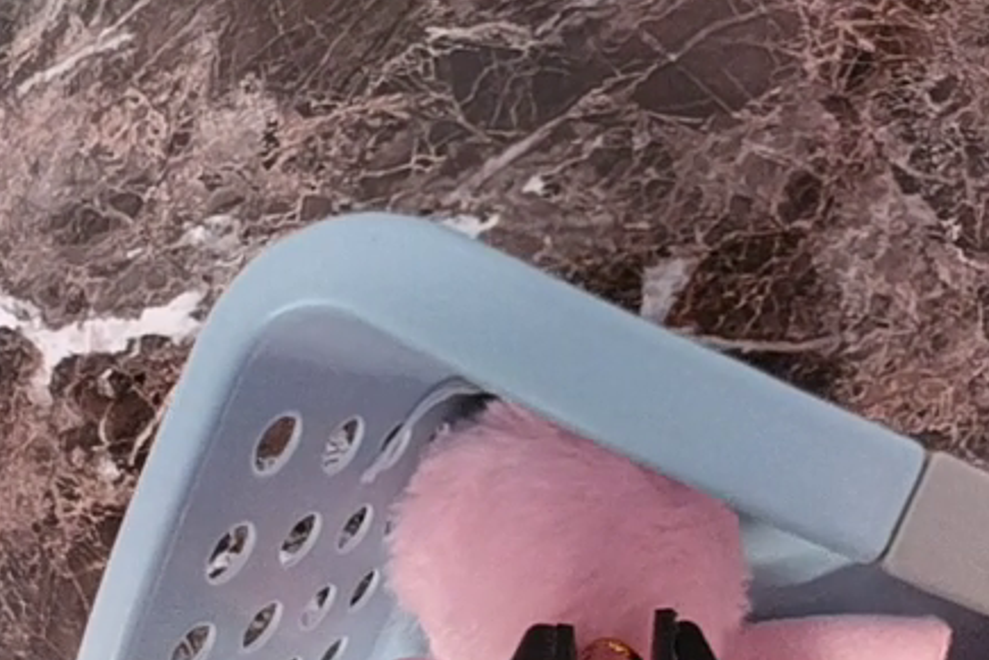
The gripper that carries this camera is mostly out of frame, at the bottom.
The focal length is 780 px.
Query: Question for the scene: gripper goes 3 centimetres ahead in its facing direction — is the pink pom-pom located at [526, 524] still beyond it? Write 1 for yes and 0 for no.
Result: 0
Query: Need to know: does aligning with the basket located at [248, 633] require a leftward move of the jaws? Write 1 for yes and 0 for no.
Result: 1
Query: How far must I translate sideways so my jaws align with the pink pom-pom located at [526, 524]? Reply in plain English.
Result: Lining my fingers up with the pink pom-pom located at [526, 524] takes a sideways move of 1.2 centimetres left.
